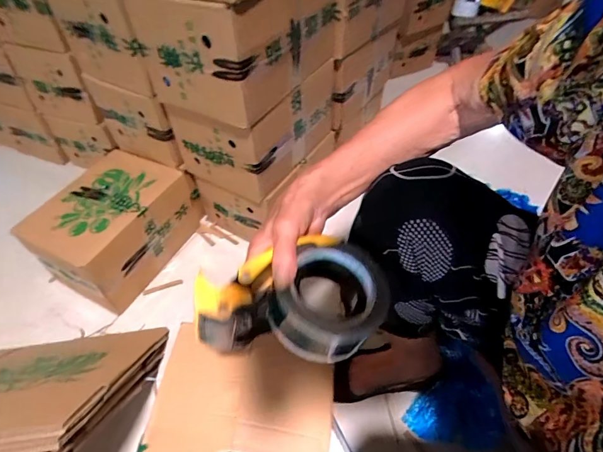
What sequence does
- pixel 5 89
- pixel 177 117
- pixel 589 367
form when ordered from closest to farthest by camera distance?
pixel 589 367
pixel 177 117
pixel 5 89

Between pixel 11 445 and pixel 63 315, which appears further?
pixel 63 315

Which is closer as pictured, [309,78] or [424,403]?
[424,403]

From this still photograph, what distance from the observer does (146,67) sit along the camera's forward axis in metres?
0.598

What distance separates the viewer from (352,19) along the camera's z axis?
0.707 m

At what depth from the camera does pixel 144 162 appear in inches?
31.38

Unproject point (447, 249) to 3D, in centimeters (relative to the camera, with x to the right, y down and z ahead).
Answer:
(13.6, 2.2, 34.5)

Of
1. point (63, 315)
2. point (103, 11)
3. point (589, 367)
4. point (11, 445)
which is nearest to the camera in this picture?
point (589, 367)

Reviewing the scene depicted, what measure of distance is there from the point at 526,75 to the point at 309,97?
18.42 inches

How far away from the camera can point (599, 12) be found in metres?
0.246

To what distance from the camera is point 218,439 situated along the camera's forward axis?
324 mm

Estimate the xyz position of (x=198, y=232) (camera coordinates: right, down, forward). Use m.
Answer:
(-0.268, 0.017, 0.902)

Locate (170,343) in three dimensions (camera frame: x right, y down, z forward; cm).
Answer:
(-26.3, 23.4, 69.6)

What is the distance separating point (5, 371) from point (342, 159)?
23.60 inches

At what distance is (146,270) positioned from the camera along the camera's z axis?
0.775 m

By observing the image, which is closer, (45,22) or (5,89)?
(45,22)

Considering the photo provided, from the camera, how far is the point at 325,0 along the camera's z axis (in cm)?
68.5

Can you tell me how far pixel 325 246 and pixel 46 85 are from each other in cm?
90.8

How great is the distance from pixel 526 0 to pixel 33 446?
2.362 meters

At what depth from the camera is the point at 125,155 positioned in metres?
0.817

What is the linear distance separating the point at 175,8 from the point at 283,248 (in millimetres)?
403

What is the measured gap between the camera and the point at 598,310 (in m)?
0.254

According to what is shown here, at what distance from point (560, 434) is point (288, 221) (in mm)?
280
